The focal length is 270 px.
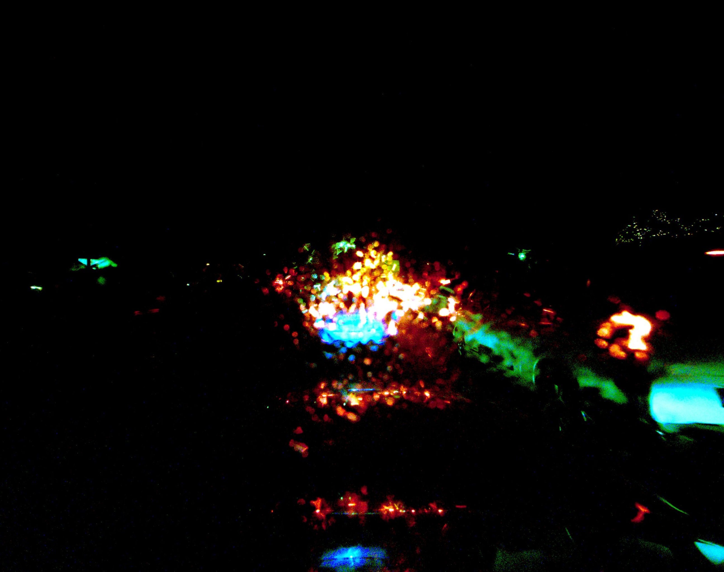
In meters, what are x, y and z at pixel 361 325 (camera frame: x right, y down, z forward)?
(-0.11, 0.85, 5.72)

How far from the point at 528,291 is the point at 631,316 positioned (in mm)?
1210

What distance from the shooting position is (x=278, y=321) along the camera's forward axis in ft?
39.6

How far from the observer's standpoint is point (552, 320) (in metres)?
2.79

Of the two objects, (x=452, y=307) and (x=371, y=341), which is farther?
(x=452, y=307)

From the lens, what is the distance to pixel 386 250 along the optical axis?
49.8 metres

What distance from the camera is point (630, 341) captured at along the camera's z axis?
2.06 meters

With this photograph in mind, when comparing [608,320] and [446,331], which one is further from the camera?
[446,331]

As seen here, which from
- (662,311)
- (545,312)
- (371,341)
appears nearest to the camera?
(662,311)

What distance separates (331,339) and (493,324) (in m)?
3.19

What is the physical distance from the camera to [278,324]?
10983 mm

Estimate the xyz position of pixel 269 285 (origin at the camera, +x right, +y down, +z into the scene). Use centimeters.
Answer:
(-1135, 17, 3155)

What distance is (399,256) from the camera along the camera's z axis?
49920 mm

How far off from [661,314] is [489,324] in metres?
2.16

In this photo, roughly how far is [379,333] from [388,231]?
44945mm

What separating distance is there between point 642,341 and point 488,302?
2157 mm

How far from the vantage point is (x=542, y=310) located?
114 inches

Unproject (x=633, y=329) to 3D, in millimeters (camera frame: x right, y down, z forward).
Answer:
(2014, 332, 2045)

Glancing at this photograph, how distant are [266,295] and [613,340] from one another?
2616cm

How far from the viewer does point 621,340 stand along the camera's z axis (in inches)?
80.8

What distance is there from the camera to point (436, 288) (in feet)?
32.2

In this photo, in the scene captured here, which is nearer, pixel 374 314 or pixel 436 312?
pixel 374 314

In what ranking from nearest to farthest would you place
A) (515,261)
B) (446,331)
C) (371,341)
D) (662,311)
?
(662,311)
(515,261)
(371,341)
(446,331)
